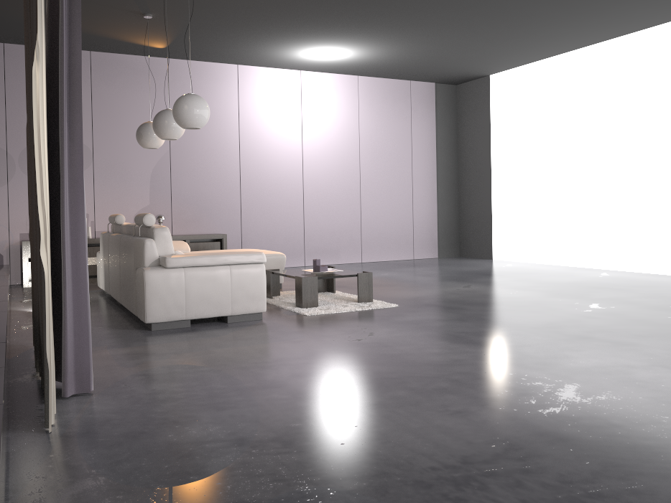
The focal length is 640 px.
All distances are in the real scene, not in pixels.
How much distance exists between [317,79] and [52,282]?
7.10 metres

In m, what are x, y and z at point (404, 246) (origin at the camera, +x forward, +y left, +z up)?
(10.59, -1.14, 0.09)

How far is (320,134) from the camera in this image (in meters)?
9.79

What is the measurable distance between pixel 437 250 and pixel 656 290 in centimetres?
491

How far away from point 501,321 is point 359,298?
143 cm

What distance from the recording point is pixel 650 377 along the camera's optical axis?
10.3ft

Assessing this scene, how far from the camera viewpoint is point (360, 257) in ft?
33.5

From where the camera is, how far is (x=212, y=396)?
2.98 metres

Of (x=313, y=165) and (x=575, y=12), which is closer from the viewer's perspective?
(x=575, y=12)

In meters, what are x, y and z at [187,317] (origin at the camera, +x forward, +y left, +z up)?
(4.75, 1.10, -0.49)

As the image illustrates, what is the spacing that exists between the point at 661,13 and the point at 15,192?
7954 millimetres

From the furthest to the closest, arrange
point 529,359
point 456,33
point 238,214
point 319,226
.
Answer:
1. point 319,226
2. point 238,214
3. point 456,33
4. point 529,359

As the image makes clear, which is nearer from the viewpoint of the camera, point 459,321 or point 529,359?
point 529,359

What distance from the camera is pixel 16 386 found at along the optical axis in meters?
3.24

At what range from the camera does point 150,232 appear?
4.97 meters

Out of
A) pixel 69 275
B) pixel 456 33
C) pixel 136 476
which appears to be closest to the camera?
pixel 136 476

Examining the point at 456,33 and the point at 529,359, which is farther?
the point at 456,33

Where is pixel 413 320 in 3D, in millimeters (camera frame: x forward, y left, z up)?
(4870, -594, -524)

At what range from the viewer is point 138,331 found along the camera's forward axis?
4.65 metres

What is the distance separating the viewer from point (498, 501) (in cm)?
186

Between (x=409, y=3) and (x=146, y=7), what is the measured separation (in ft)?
8.98

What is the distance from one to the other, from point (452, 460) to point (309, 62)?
7.74 m

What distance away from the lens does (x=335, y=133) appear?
32.5 ft
